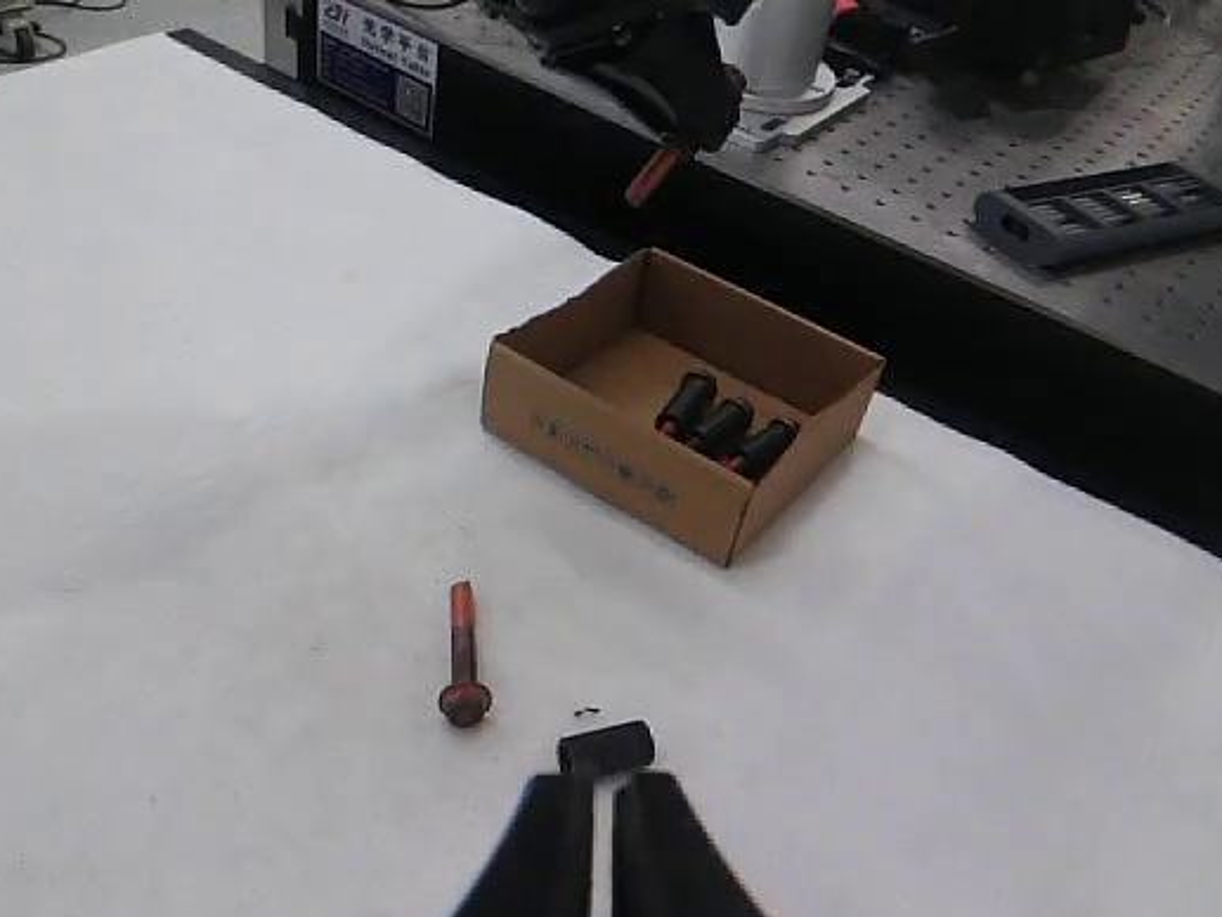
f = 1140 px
### will need to grip the cardboard box, how wide is it
(1) 0.17 m
(2) 0.29 m
1

### dist the loose bolt at (x=464, y=651) to the cardboard box at (x=606, y=436)?
(1) 0.14 m
(2) 0.06 m
(3) 0.63 m
(4) 0.29 m
1

### Distance of the loose sleeve from the lens?
(1) 0.45 m
(2) 0.77 m
1

